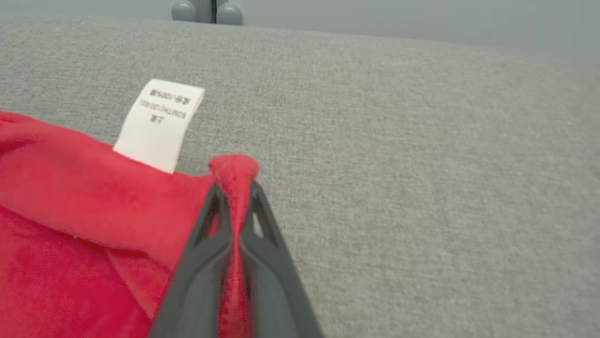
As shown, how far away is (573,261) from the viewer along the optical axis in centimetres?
16.4

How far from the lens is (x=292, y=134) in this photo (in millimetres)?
188

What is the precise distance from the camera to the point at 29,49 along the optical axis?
0.711 ft

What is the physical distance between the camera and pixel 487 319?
140mm

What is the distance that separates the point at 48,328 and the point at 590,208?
0.764 ft

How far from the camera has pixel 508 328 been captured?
0.139 meters

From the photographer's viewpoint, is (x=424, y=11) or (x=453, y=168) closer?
(x=453, y=168)

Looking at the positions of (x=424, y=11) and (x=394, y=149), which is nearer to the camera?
(x=394, y=149)

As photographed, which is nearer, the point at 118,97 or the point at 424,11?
the point at 118,97

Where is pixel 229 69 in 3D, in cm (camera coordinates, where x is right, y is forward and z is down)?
(-4.5, 22.4, -6.3)

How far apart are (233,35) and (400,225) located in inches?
7.15

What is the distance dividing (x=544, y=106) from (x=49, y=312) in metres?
0.279

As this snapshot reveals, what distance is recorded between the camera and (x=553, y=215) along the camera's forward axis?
0.588 feet

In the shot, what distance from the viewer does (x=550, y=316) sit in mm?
145

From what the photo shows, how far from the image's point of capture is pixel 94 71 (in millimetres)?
206

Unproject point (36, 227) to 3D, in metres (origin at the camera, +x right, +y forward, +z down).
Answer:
(-0.102, 0.125, 0.023)

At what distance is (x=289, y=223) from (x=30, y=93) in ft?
0.542
